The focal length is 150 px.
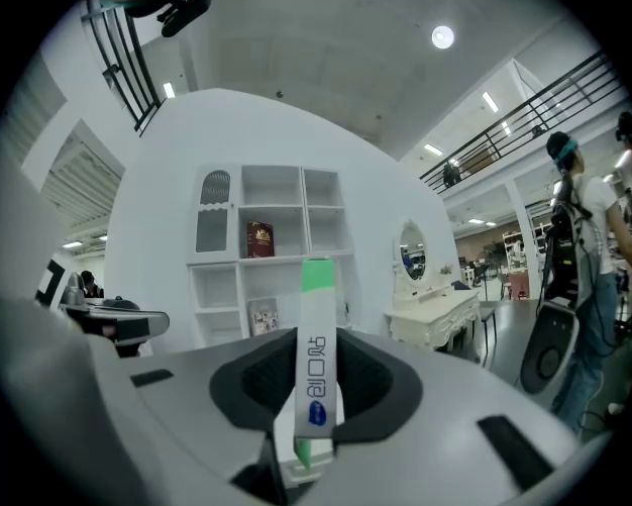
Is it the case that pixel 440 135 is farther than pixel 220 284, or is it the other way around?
pixel 440 135

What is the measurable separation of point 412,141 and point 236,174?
5.771m

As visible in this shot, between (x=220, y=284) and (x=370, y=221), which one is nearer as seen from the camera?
(x=220, y=284)

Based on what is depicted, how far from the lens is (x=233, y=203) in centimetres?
82.4

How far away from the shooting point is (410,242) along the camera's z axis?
154.1 cm

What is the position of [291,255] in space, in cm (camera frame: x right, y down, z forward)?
(-18.2, 1.5, 111.0)

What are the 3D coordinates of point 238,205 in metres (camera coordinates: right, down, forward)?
(-0.466, -0.287, 0.843)

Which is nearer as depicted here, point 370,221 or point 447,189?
point 370,221

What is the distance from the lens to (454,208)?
329.8cm

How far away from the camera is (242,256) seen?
889mm

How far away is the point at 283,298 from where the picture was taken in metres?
1.058

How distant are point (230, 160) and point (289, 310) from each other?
1326mm

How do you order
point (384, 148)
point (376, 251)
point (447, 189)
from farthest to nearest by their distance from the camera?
point (384, 148) > point (447, 189) > point (376, 251)

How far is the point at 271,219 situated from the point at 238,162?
63.1 cm

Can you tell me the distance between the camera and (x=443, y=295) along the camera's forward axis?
1332 mm

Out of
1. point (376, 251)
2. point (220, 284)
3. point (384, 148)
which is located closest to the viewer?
point (220, 284)

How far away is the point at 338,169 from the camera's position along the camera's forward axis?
139.8 cm

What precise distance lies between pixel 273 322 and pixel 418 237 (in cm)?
172.1

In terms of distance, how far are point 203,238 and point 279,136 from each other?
4.017 ft

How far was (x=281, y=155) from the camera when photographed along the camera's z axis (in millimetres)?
1239

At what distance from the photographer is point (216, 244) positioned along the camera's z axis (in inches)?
30.22

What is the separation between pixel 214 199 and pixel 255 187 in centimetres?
40.8

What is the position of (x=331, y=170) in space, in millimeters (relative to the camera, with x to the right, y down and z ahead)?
(118, -632, 1075)
